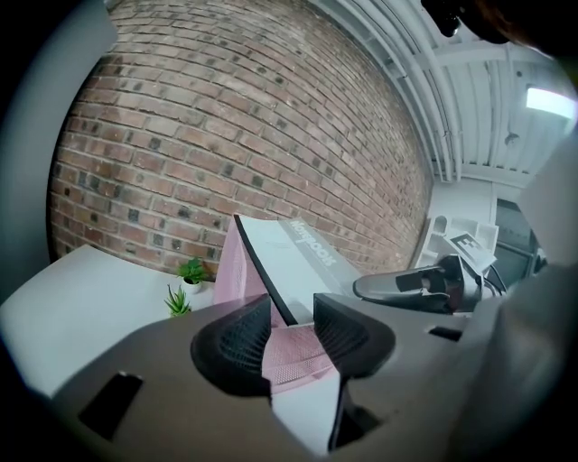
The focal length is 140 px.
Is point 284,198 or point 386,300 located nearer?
point 386,300

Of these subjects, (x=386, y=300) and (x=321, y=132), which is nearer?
(x=386, y=300)

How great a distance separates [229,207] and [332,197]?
1.467ft

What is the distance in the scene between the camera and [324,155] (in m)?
0.536

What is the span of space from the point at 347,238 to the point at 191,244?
2.418ft

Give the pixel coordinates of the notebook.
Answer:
(302, 263)

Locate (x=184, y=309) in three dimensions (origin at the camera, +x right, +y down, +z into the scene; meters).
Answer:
(-0.226, 0.173, 0.222)

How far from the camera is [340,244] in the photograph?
0.723 metres

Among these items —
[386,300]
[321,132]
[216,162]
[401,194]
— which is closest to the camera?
[386,300]

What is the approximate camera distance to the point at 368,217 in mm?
790

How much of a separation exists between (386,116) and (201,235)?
4.283 ft

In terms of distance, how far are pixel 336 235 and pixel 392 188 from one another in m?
0.661

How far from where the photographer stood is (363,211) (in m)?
0.755

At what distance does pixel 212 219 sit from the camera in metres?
0.407

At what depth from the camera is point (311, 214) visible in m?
0.581

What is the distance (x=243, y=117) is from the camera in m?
0.361

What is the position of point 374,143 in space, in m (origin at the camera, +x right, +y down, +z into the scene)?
(0.506, -0.518, 0.669)

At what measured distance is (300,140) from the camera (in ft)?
1.545
